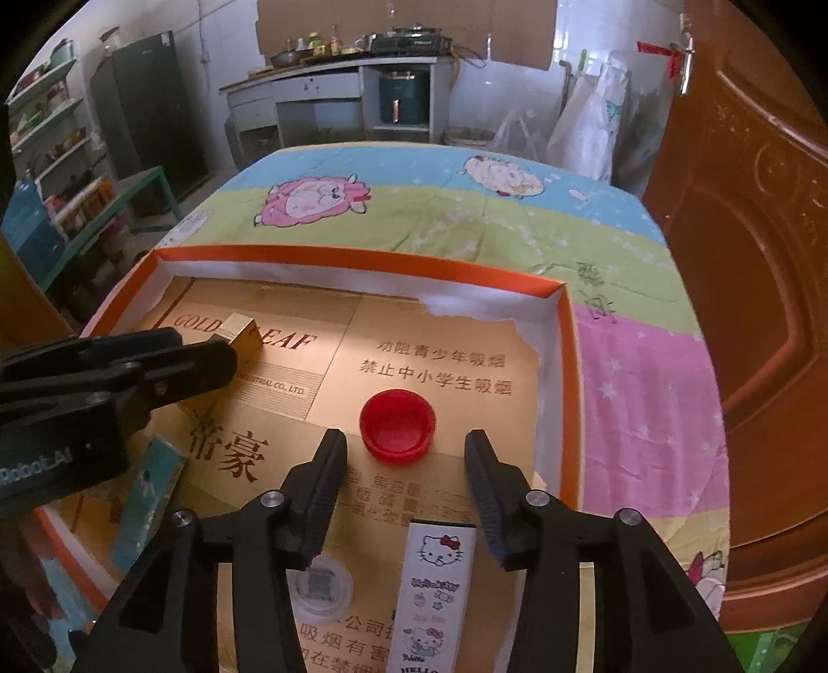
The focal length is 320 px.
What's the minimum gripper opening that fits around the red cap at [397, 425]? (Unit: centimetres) Approx. 3.0 centimetres.
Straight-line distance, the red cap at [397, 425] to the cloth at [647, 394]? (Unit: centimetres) Approx. 14.5 centimetres.
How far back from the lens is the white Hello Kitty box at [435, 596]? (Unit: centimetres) Approx. 8.8 centimetres.
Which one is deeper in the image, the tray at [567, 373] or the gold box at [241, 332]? The gold box.
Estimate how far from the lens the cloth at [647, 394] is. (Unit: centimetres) Approx. 14.7 centimetres.
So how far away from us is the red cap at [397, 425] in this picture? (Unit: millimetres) Approx. 132 millimetres.
